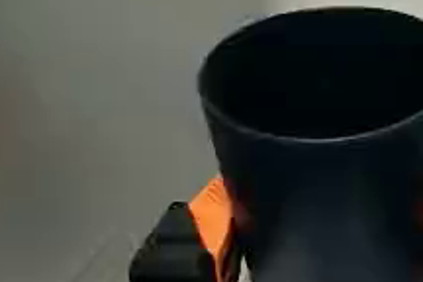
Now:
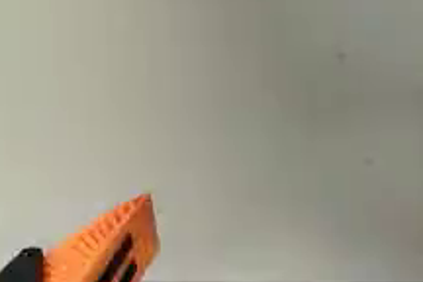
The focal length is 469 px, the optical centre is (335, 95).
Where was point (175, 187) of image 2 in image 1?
out of view
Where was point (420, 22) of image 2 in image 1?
out of view
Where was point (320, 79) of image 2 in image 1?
out of view
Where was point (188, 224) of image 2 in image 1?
out of view
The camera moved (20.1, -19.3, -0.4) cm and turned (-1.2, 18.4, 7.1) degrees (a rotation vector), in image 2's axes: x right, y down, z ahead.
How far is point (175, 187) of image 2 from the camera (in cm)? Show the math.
Match in image 1: out of view, so can't triangulate
Depth by eye ≈ 32.0 cm
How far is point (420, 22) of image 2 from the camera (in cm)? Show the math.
Match in image 1: out of view, so can't triangulate
Depth by eye ≈ 25.0 cm
